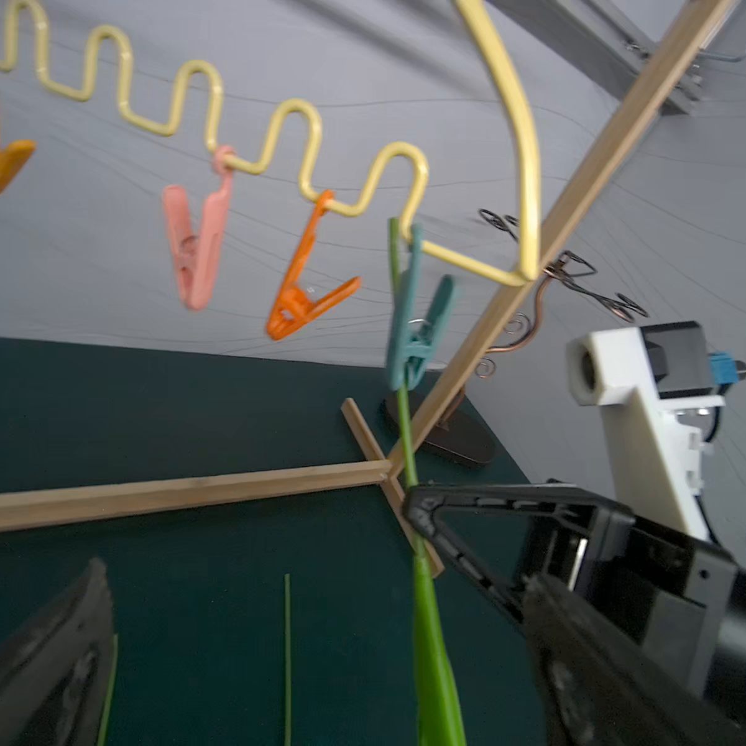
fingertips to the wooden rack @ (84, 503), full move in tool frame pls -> Shift 22.1 centimeters to the left, 20.0 centimeters down and 23.1 centimeters forward.
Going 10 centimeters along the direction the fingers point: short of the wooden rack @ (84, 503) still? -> Yes
